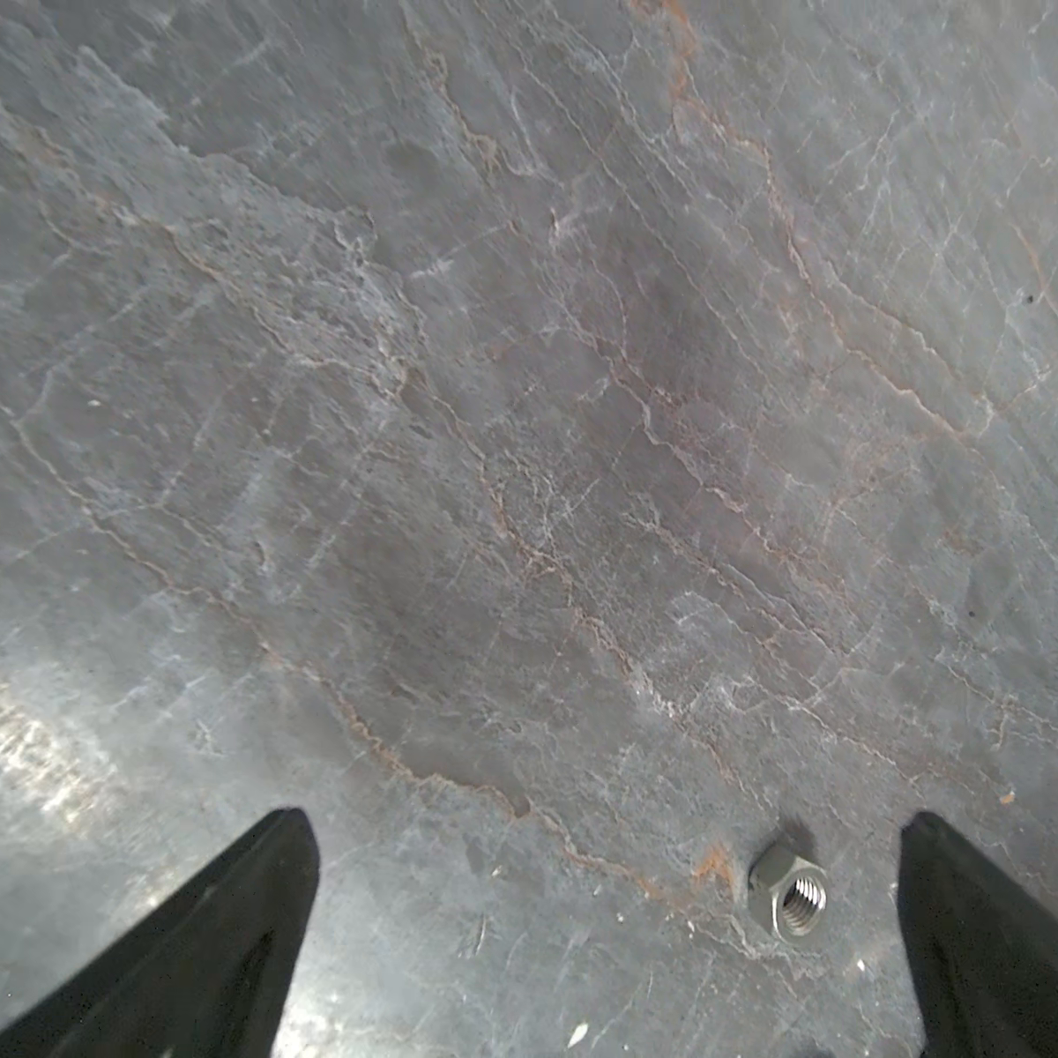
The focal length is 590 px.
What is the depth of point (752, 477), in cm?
19.9
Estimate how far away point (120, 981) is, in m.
0.062
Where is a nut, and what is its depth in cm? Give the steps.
Position in the image: (785, 879)
Opposite edges: (750, 871), (823, 917)
Span in pixels = √((823 - 750)² + (917 - 871)²) = 86 px
Real span ≈ 2.8 cm
Distance = focal length × real span / span in pixels = 590 × 2.8 / 86 = 19.2 cm
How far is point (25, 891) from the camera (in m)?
0.125
